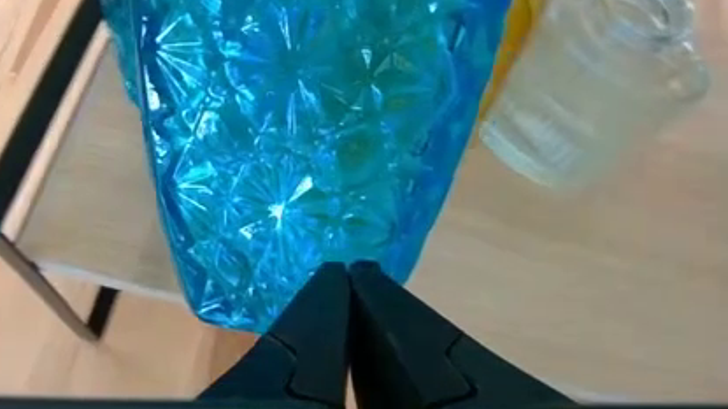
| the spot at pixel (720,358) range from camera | 9in |
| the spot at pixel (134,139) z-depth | 9in |
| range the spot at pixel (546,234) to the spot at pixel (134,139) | 7in |
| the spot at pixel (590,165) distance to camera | 9in |
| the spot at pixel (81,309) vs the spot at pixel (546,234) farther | The spot at pixel (81,309) |
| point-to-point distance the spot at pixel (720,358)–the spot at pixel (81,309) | 12in |
